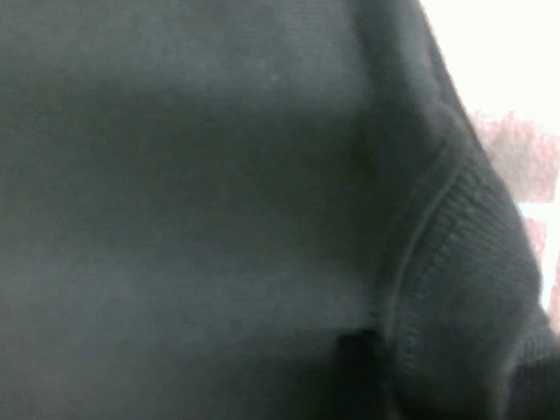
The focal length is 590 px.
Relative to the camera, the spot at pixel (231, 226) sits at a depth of 12 centimeters.
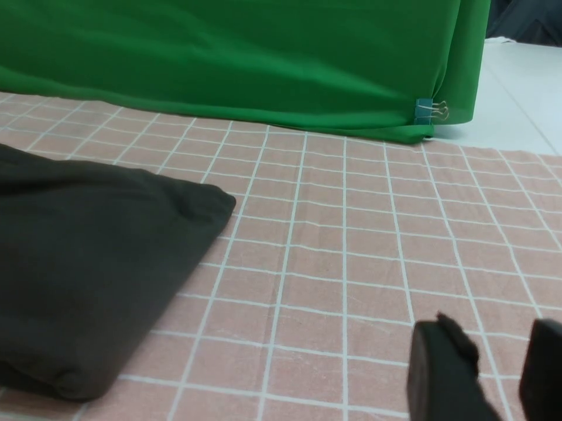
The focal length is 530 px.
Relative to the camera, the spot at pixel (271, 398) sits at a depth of 28 centimeters.
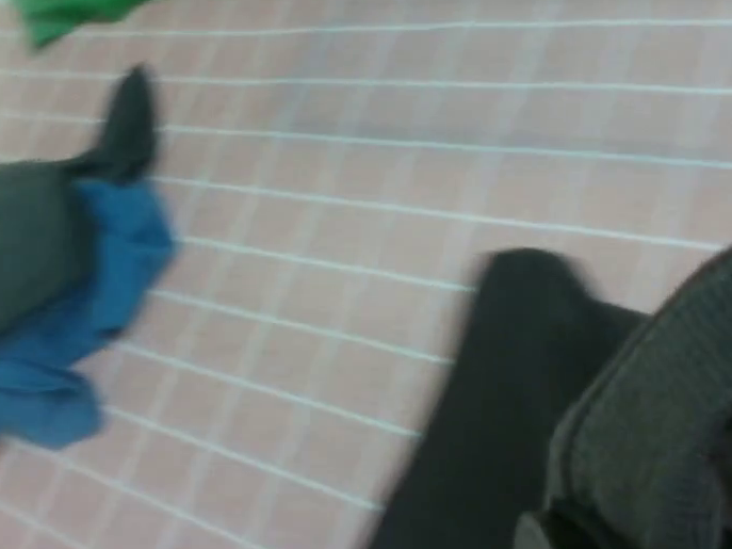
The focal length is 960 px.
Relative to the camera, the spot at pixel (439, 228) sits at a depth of 49 centimeters.
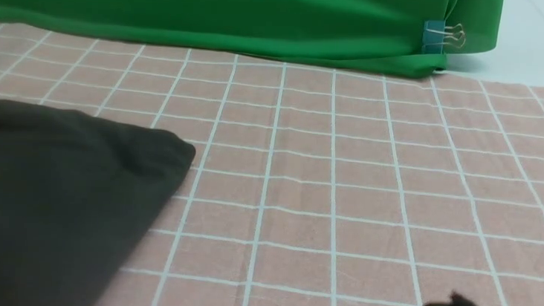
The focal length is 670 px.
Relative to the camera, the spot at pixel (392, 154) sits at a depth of 48 centimeters.
